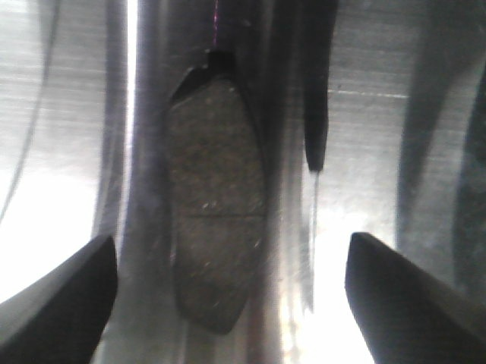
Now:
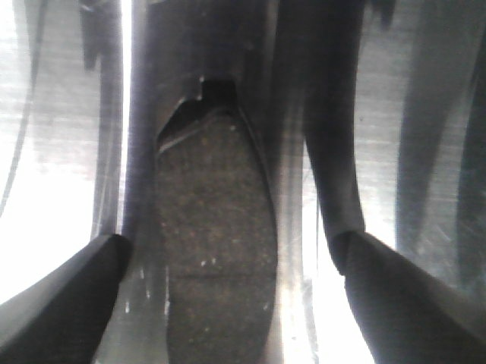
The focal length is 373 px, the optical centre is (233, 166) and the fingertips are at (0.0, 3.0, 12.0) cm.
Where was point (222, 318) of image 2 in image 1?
[220, 254]
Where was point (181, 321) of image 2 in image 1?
[185, 257]
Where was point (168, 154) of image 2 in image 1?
[179, 111]
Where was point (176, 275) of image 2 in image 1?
[182, 216]
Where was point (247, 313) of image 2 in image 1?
[241, 250]
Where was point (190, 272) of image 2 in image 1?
[194, 213]
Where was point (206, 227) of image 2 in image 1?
[208, 174]
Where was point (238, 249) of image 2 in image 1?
[234, 193]
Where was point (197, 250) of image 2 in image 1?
[201, 194]
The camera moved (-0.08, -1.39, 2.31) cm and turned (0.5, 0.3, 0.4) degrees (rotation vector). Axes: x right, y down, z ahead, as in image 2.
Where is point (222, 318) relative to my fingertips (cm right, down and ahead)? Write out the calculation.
Match in image 1: (220, 254)
Lens distortion: small
With the camera's turn undone = (220, 254) rotated by (-0.5, -0.3, -0.4) degrees = (219, 258)
Parallax in y = 258 - 318 = -60 px
Pixels from centre = 258 - 166 = 92 px
Depth = (focal length · move down - pixels from centre · move ahead) / parallax = (373 · (-1.39) - 92 · 2.31) / (-60) = (-518.47 - 212.52) / (-60) = -730.99 / (-60) = 12.2 cm
Right of the camera = (x - centre x) · depth / focal length = (222 - 233) · 12.2 / 373 = -0.4 cm
Down from the camera = (y - centre y) · depth / focal length = (318 - 166) · 12.2 / 373 = 5.0 cm
From the fingertips = (right, down, depth) - fingertips = (-0.4, 5.0, 12.2) - (0.0, 3.0, 12.0) = (-0.4, 2.0, 0.2) cm
Would the fingertips close on that exact spot? no
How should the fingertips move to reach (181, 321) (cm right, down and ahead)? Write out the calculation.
Match in image 1: (185, 257)
Lens distortion: small
With the camera's turn undone = (185, 257) rotated by (-0.5, -0.3, -0.4) degrees = (184, 261)
Parallax in y = 261 - 321 = -60 px
Pixels from centre = 261 - 166 = 95 px
Depth = (focal length · move down - pixels from centre · move ahead) / parallax = (373 · (-1.39) - 95 · 2.31) / (-60) = (-518.47 - 219.45) / (-60) = -737.92 / (-60) = 12.3 cm
Right of the camera = (x - centre x) · depth / focal length = (181 - 233) · 12.3 / 373 = -1.7 cm
Down from the camera = (y - centre y) · depth / focal length = (321 - 166) · 12.3 / 373 = 5.1 cm
From the fingertips = (right, down, depth) - fingertips = (-1.7, 5.1, 12.3) - (0.0, 3.0, 12.0) = (-1.7, 2.1, 0.3) cm
Would the fingertips close on that exact spot? no
